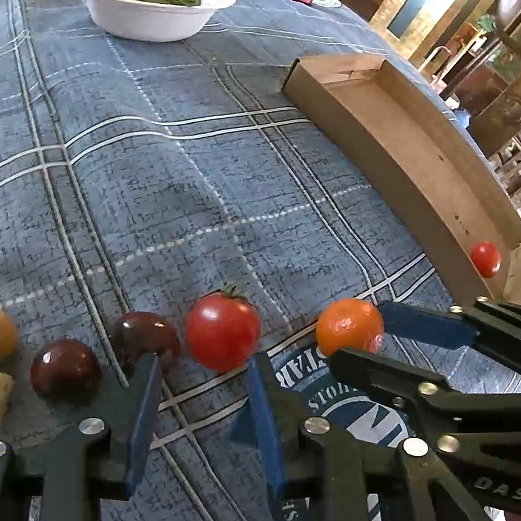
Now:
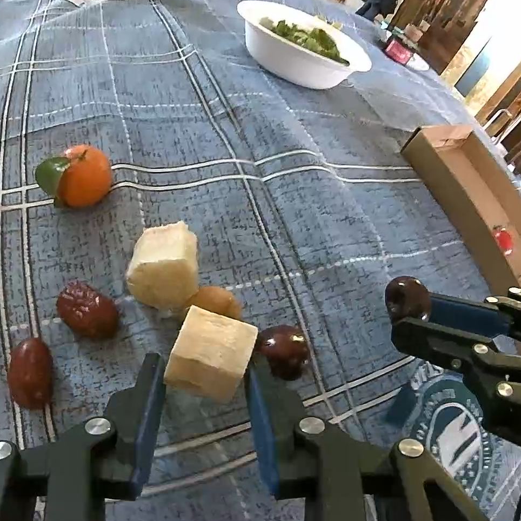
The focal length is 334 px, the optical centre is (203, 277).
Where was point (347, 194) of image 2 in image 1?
[178, 156]
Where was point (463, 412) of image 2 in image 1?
[375, 406]
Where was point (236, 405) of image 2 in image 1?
[29, 432]
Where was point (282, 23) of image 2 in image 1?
out of view
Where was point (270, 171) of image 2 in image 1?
[78, 151]
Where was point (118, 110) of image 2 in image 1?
out of view
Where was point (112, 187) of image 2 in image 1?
out of view
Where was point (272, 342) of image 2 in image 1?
[41, 363]
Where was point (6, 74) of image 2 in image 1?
out of view
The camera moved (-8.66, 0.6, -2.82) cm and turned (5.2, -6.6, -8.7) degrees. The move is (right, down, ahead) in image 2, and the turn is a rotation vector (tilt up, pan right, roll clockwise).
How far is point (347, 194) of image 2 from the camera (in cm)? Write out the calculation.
Same point in image 1: (178, 156)
Lens distortion: too large to triangulate
Depth by eye ≈ 22.5 cm
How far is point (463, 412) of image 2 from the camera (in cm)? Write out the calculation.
Same point in image 1: (375, 406)
Lens distortion: too large to triangulate
Depth by eye ≈ 17.3 cm
